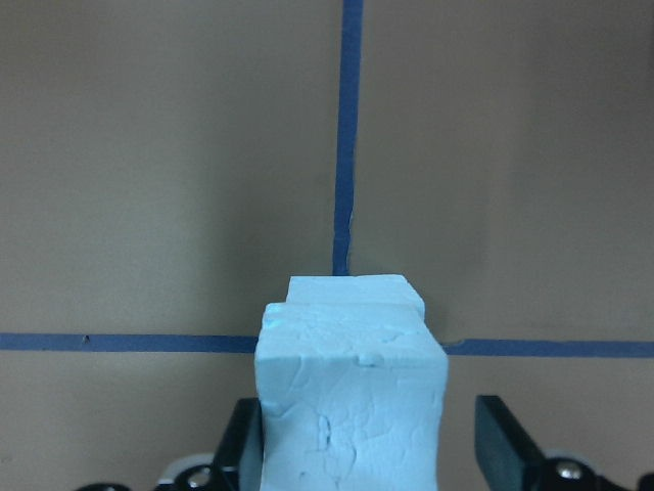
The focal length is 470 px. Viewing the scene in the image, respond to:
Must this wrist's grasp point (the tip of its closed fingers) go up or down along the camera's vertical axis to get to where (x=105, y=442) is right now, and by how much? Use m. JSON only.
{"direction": "down", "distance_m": 0.062}

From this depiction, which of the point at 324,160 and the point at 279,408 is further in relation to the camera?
the point at 324,160

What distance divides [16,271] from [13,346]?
0.045 metres

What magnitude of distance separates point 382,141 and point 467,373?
0.151 metres

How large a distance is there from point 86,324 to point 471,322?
0.752 ft

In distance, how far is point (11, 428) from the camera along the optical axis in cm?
28.4

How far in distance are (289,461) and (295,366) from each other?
34 mm

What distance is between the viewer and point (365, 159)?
270mm

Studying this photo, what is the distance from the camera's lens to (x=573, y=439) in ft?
0.993

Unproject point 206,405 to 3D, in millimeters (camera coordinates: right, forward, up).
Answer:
(-76, 288, -98)

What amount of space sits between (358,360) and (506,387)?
0.172 metres

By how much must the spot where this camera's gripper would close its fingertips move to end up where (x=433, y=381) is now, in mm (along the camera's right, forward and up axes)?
(24, 5, 11)

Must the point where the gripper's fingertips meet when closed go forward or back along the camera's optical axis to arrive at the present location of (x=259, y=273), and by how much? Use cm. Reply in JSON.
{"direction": "forward", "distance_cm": 11.7}

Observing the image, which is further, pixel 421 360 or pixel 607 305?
pixel 607 305

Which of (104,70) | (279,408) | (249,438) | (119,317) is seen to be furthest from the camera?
(119,317)

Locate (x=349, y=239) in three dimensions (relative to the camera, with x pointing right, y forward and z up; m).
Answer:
(0.011, 0.276, 0.003)

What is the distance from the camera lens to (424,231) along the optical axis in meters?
0.278

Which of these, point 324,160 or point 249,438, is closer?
point 249,438

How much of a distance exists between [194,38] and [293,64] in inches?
2.17

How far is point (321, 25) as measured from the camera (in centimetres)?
25.8

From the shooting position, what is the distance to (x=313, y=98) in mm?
264

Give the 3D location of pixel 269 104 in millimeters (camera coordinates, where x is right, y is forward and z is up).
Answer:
(-35, 263, 78)

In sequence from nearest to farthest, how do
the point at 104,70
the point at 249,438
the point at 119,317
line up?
the point at 249,438 < the point at 104,70 < the point at 119,317

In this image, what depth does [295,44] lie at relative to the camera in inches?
10.18

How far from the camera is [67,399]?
28.3cm

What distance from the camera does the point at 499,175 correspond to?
0.902ft

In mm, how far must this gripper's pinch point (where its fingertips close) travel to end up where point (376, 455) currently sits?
19
